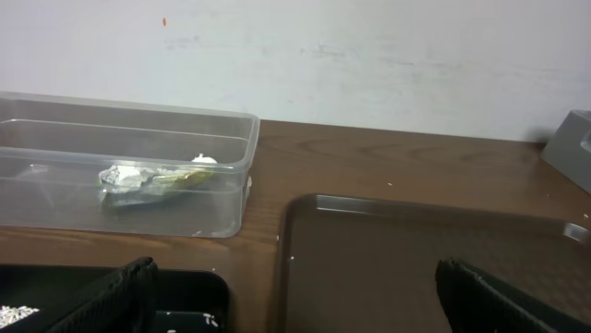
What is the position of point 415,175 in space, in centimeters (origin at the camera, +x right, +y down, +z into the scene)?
(19.2, 1.4, 49.3)

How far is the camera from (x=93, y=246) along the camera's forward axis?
0.976 feet

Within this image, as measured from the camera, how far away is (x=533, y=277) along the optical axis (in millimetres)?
325

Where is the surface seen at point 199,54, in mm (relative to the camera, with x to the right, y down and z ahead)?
(-182, -206, 547)

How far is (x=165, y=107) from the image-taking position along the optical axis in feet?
1.242

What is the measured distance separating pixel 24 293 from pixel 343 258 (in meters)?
0.277

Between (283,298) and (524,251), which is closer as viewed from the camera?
(283,298)

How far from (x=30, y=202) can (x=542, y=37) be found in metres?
0.827

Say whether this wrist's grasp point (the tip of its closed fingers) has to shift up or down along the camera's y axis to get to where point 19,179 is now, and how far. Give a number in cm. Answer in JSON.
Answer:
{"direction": "up", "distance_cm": 2.2}

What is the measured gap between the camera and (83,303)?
0.064 m

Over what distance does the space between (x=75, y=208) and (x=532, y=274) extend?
48.8 cm

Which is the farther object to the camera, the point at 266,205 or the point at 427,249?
the point at 266,205

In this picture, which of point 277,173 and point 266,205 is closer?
point 266,205

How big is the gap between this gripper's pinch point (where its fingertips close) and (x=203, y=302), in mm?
188

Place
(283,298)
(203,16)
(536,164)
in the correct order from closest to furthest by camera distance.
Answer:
(283,298) < (203,16) < (536,164)

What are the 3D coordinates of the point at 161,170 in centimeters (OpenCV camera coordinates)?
(-12.4, 0.3, 27.1)

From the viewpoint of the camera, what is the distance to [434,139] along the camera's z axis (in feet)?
2.049

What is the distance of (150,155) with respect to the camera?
1.314ft

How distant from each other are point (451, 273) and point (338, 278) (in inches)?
8.66

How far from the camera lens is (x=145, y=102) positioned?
1.919 ft

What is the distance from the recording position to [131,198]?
288 mm

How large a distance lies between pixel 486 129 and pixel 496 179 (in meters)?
0.201

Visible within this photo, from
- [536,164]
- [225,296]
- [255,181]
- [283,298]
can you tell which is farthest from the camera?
[536,164]

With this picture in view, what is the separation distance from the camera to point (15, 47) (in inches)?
20.59

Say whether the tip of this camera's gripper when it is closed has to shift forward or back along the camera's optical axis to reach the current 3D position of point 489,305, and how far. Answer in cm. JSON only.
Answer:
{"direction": "back", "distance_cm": 2.3}

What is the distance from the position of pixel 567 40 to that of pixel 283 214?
64.8 centimetres

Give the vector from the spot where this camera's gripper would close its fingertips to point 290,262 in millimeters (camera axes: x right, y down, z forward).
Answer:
(-7, 64, 212)
